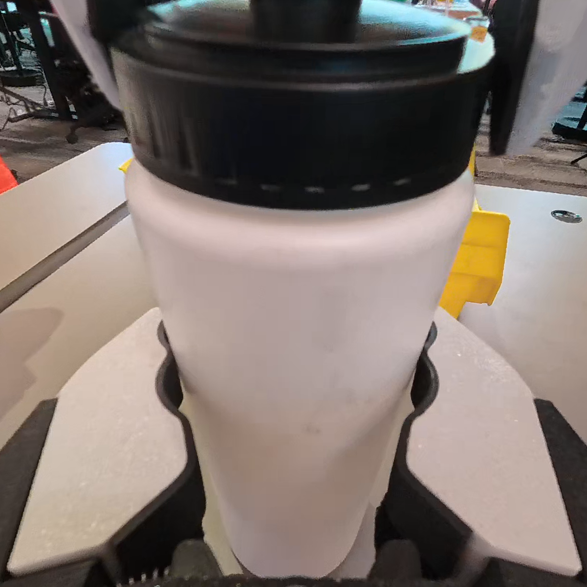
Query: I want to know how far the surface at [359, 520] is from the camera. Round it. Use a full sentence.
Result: The estimated depth of the surface at [359, 520] from the camera is 14 cm.
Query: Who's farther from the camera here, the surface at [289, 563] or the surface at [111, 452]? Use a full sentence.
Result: Of the surface at [289, 563] and the surface at [111, 452], the one farther from the camera is the surface at [289, 563].
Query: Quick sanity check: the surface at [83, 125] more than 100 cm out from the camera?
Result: Yes
